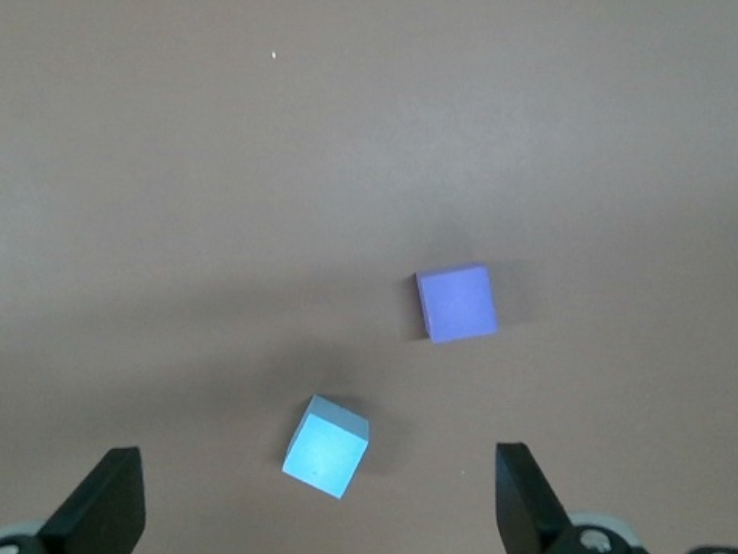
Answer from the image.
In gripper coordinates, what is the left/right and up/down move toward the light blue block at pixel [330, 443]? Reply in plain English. To line the gripper up with the light blue block at pixel [330, 443] in its own frame, it should move 12 mm left and 168 mm down.
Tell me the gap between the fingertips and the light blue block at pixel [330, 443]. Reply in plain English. The distance from the fingertips to the light blue block at pixel [330, 443] is 396 mm.
